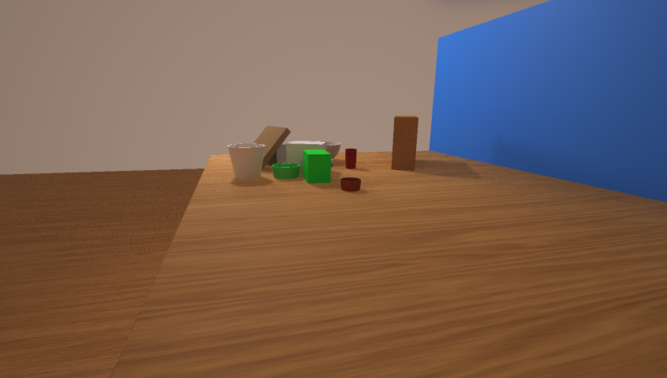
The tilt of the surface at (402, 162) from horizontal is 90°.
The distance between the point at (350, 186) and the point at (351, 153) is 270 millimetres.
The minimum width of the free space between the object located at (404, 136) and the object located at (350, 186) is 260 millimetres.
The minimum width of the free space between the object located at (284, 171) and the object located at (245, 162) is 23 millimetres.
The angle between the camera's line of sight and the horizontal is 13°.
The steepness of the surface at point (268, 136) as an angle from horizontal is 47°.
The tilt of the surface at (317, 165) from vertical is 0°.
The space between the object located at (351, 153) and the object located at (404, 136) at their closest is 99 millimetres.
